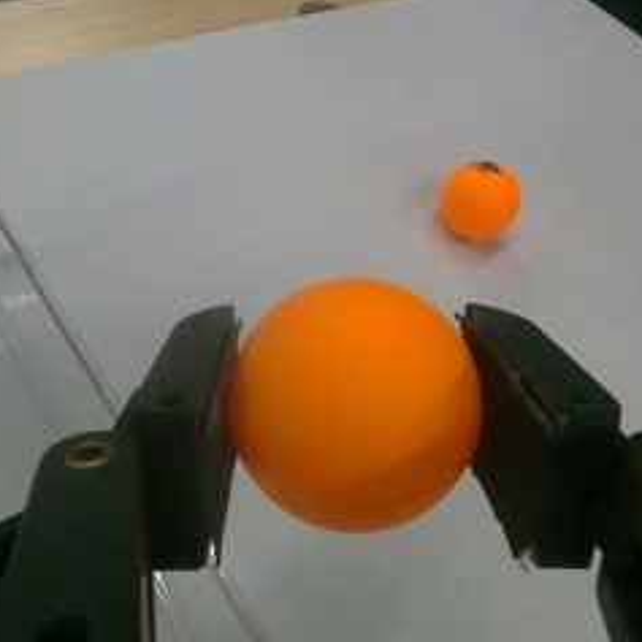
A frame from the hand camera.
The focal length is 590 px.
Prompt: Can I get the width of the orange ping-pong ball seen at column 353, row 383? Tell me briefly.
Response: 3.5 centimetres or so.

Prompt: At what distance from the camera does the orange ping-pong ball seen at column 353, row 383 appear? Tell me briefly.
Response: Approximately 7.0 centimetres.

